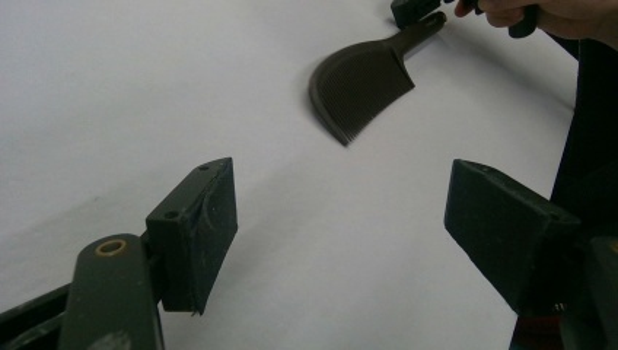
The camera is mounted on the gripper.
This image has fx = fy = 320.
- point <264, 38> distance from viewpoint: 8.5 in.
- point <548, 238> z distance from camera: 2.7 in.
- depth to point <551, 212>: 2.8 in.
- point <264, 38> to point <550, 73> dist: 14.7 in.
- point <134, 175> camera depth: 5.3 in.
